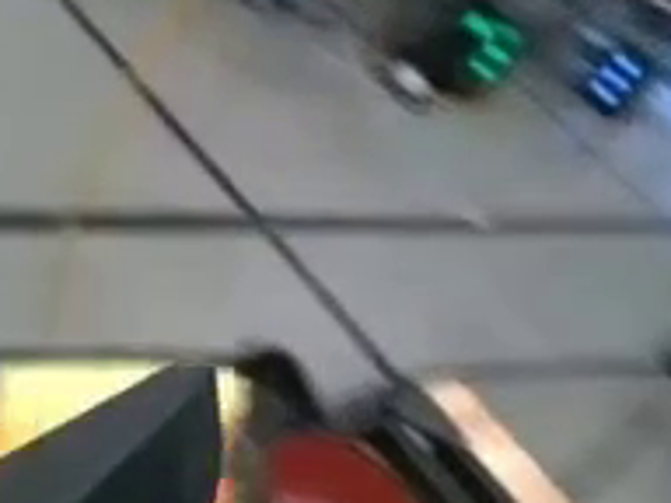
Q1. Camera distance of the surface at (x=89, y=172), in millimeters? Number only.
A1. 2636

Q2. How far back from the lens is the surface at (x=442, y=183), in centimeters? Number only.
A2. 399.9

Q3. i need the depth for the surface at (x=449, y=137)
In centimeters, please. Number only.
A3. 446.2

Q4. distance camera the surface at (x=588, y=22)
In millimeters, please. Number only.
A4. 4827

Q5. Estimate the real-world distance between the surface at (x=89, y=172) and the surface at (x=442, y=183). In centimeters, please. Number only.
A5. 165.6

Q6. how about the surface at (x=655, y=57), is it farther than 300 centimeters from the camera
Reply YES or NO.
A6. YES

